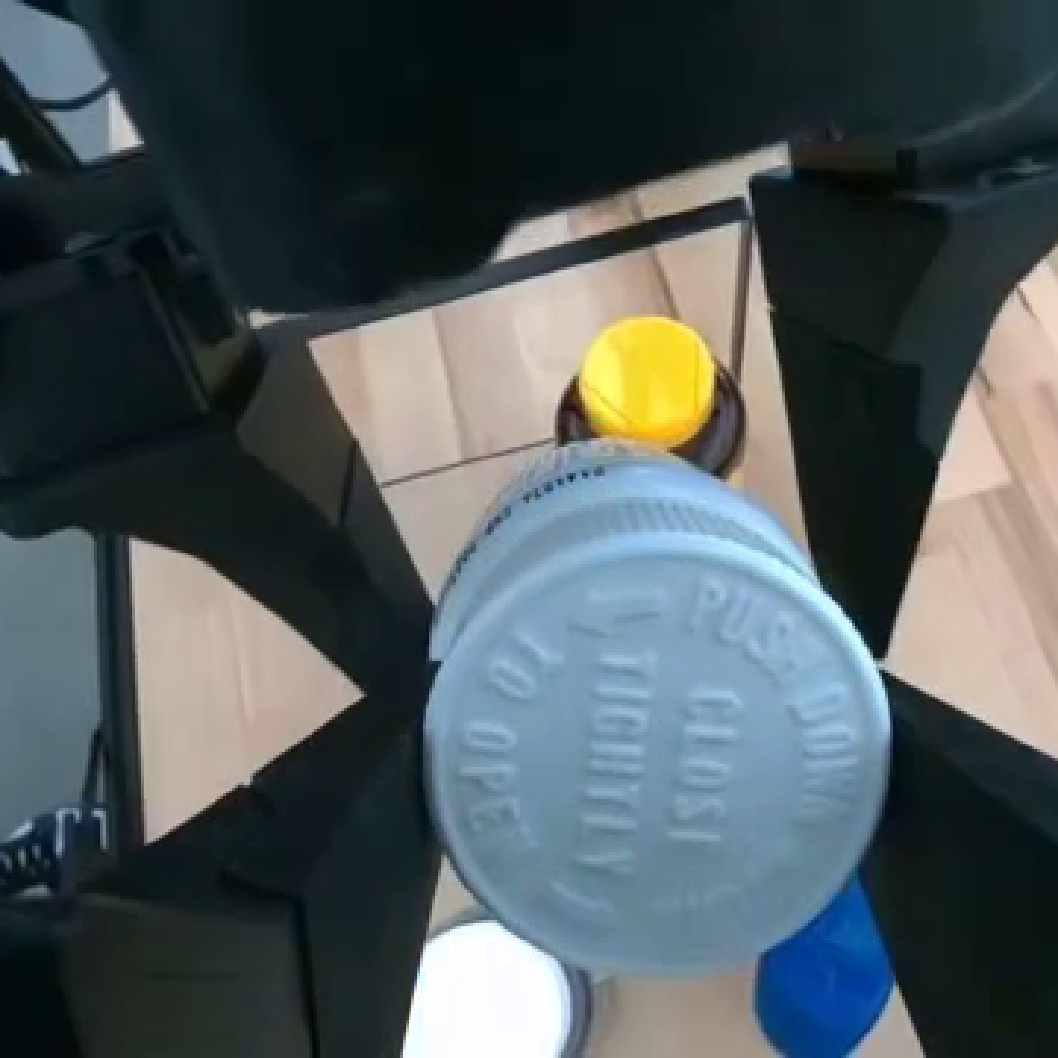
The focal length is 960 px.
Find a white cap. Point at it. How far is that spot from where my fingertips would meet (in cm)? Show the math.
Where the fingertips would meet: pixel (655, 697), depth ≈ 10.9 cm
White cap: pixel (662, 736), depth ≈ 9.1 cm
Forward = object depth − fingertip depth = 9.1 − 10.9 = -1.8 cm
Right of the fingertips ≈ -0.1 cm
Down from the fingertips ≈ 0.1 cm
Distance = √(forward² + right² + down²) = √((-1.8)² + (-0.1)² + 0.1²) = 1.8 cm
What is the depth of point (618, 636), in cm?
9.0
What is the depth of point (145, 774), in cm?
48.8
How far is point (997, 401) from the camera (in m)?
0.510
